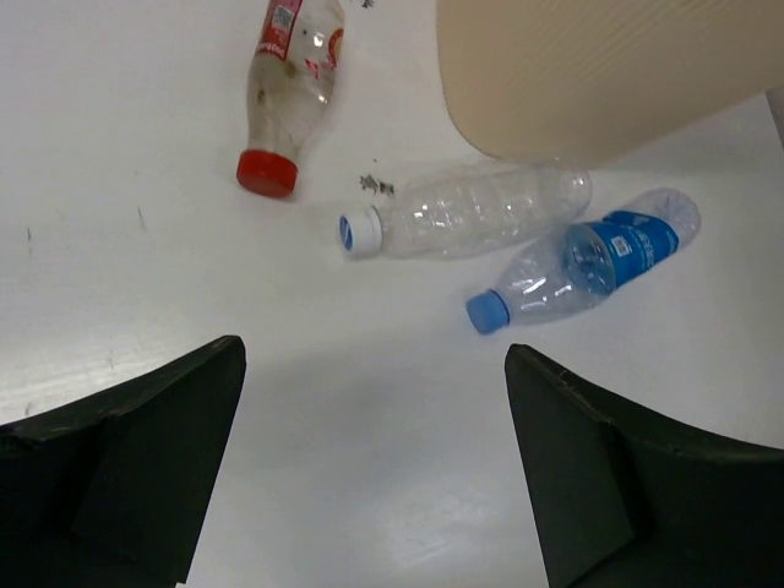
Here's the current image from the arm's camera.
The side-to-side move that centers the gripper on the labelled bottle located at (x=298, y=52) is 6.2 centimetres left.
The distance from the fingertips to the red label located at (x=287, y=18) is 28.5 centimetres.
The approach depth from the fingertips to the labelled bottle located at (x=298, y=52) is about 26.4 centimetres.
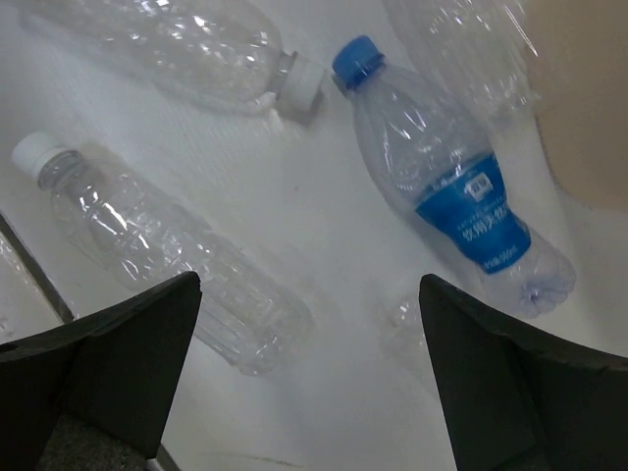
The side-to-side move that centers the gripper on the blue-labelled bottle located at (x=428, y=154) is 7.3 centimetres right.
The approach depth from the fingertips to the blue-labelled bottle is about 11.6 centimetres.
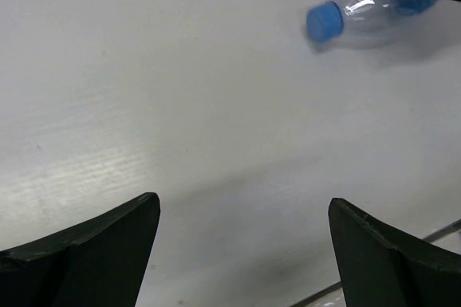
The side-to-side move that centers the gripper on the blue-labelled bottle is 12.7 centimetres right.
The approach depth from the fingertips to the blue-labelled bottle is about 27.0 centimetres.
